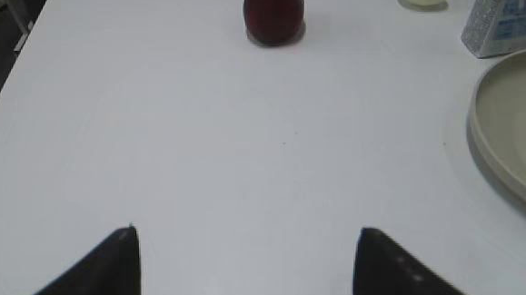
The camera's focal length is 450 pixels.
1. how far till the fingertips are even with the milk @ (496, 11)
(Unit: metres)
0.330 metres
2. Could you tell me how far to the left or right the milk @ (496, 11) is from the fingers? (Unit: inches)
9.2 inches right
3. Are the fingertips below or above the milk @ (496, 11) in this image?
below
